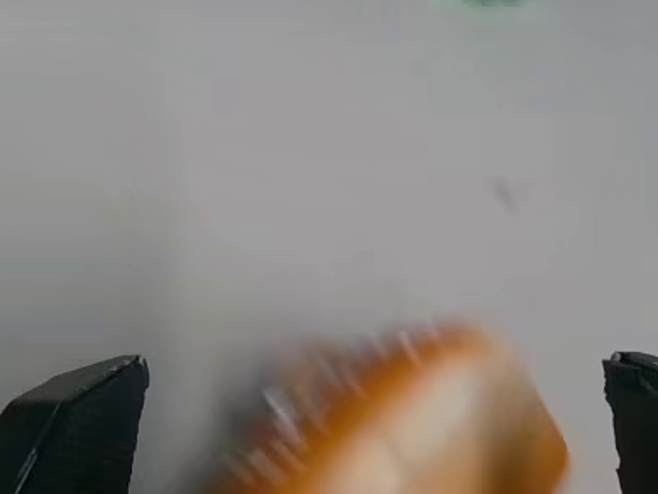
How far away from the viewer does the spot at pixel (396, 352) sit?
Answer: 120 millimeters
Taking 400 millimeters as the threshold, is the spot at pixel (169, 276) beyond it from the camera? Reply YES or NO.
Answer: NO
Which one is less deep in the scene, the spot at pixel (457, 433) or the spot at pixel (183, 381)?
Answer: the spot at pixel (457, 433)
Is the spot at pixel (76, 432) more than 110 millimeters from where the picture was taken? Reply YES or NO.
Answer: NO
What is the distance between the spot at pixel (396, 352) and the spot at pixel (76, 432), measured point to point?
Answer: 62 millimeters
